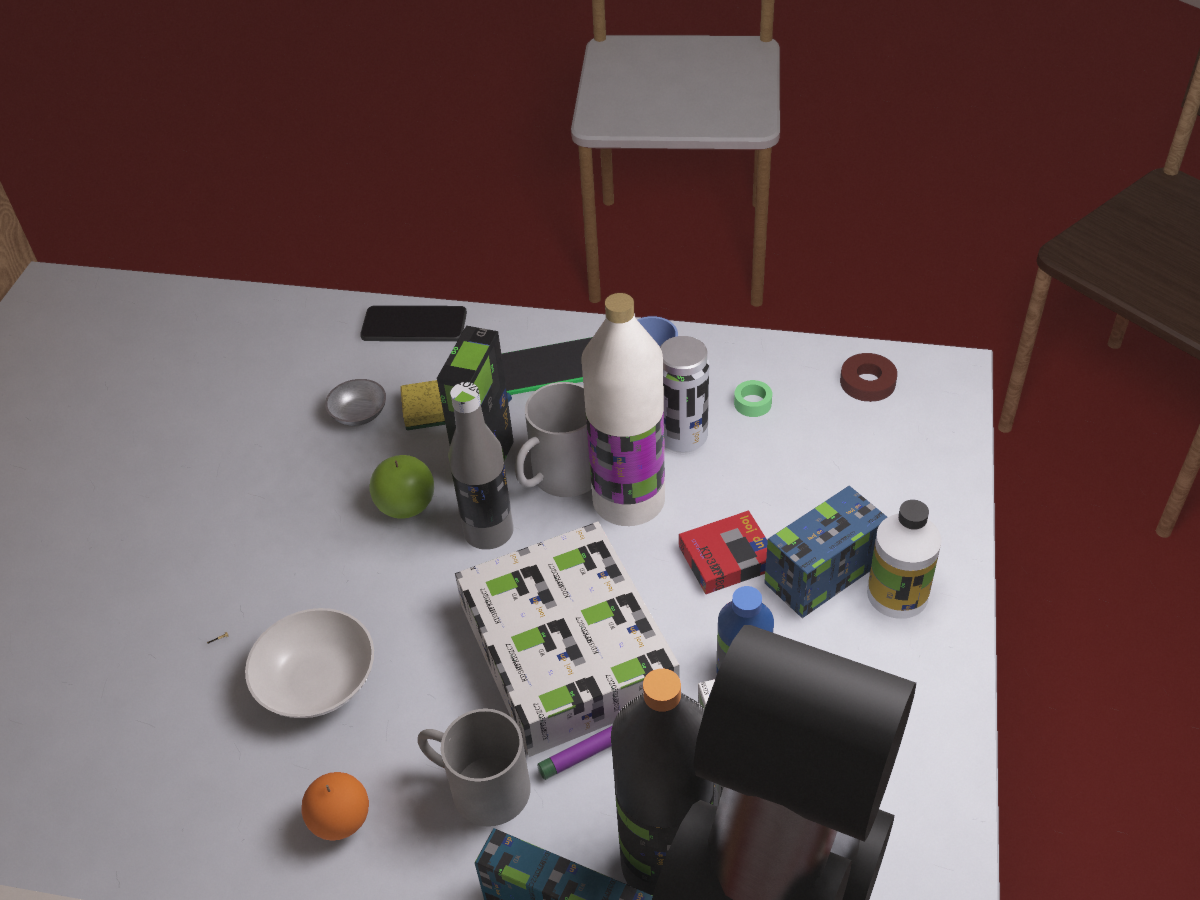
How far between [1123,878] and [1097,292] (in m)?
0.999

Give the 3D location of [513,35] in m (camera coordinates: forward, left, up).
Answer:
(3.925, 0.261, 1.251)

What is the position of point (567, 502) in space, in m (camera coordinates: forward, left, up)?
(1.576, 0.039, -0.064)

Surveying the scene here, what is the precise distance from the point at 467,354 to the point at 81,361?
64.2 cm

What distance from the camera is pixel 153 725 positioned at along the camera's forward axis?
1.391 metres

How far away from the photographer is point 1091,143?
3408 mm

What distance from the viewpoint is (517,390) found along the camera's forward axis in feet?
5.586

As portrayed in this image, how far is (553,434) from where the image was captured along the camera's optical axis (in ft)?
4.929

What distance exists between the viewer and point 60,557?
1.556 meters

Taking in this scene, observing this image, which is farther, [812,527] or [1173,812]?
[1173,812]

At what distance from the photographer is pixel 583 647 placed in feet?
4.454

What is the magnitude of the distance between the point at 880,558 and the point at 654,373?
1.024 ft

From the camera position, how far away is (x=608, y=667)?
1339 millimetres

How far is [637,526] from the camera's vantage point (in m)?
1.546

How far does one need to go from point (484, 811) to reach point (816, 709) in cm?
60.9

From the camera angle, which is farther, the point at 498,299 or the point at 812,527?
the point at 498,299

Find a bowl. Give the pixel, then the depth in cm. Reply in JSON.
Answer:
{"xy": [309, 663], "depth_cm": 143.0}

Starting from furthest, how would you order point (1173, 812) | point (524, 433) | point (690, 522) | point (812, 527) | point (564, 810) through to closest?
1. point (1173, 812)
2. point (524, 433)
3. point (690, 522)
4. point (812, 527)
5. point (564, 810)
